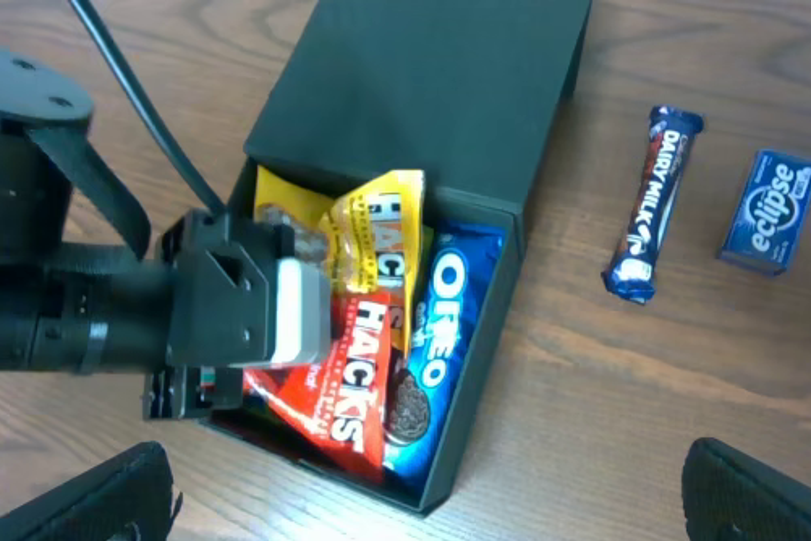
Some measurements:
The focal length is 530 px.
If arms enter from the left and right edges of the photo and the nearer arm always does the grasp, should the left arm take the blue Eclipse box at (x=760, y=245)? no
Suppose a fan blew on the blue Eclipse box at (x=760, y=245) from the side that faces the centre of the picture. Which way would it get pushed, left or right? right
